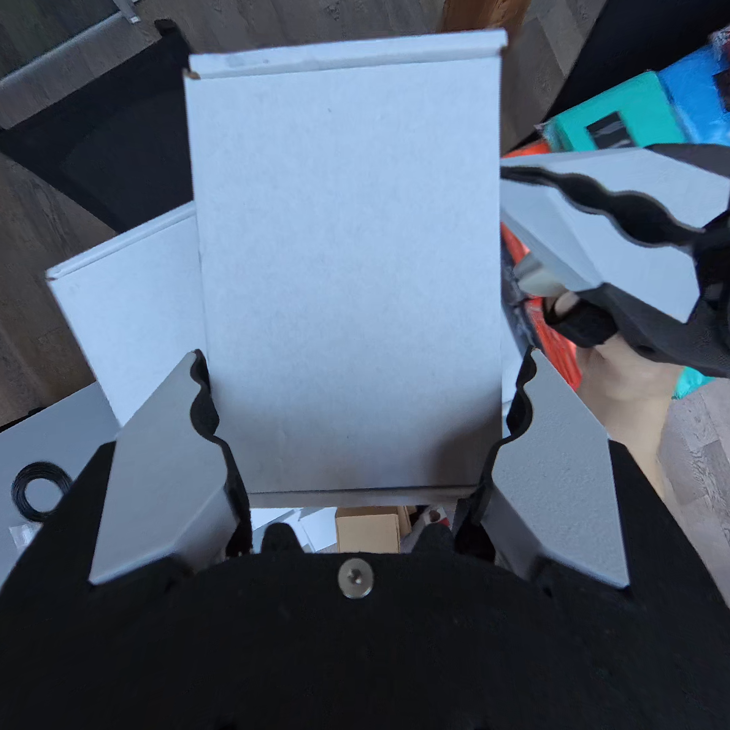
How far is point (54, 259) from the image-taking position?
1.658 m

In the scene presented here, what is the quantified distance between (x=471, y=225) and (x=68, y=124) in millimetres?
926

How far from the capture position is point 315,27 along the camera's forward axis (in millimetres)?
1551

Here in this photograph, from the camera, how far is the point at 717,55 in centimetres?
68.7

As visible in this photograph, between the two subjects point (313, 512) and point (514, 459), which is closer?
point (514, 459)

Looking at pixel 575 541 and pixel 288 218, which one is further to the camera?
pixel 288 218

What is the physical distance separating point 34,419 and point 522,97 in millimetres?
2476

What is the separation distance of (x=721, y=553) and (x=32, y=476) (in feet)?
10.667

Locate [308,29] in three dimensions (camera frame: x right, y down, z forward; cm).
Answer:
(-28.4, -169.8, 155.2)

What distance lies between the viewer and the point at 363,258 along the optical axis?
0.103 m

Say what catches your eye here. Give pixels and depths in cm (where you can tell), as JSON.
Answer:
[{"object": "grey table", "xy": [39, 442], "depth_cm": 96.3}, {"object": "black cable coil", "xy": [35, 489]}, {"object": "white cardboard box", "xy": [347, 256], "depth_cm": 10.3}]

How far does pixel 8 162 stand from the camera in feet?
5.316

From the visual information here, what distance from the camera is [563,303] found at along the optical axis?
0.158m

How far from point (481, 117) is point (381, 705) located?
0.462 ft

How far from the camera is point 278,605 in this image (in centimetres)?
4.7

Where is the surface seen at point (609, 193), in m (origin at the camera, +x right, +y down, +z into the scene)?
(0.097, -0.068, 0.121)

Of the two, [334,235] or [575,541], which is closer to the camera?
[575,541]

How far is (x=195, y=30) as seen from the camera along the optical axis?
155.7 centimetres
